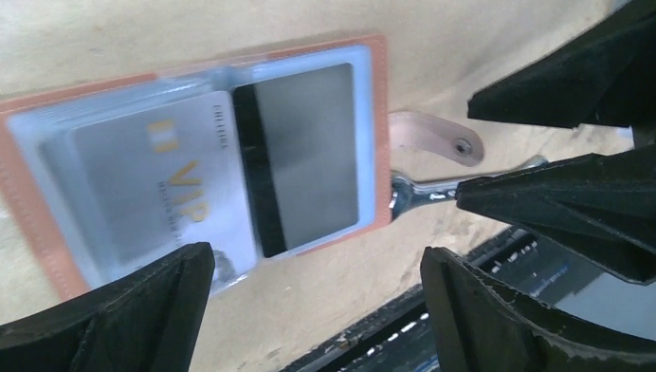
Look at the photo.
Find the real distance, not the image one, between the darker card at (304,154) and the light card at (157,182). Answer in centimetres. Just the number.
6

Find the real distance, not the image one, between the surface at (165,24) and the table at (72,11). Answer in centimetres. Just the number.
3

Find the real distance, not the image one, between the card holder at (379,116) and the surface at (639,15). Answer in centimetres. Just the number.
11

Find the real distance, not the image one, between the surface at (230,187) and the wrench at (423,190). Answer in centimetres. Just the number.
13

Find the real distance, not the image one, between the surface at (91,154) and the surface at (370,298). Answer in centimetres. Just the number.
20

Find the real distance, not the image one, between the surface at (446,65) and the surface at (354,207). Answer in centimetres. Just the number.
9

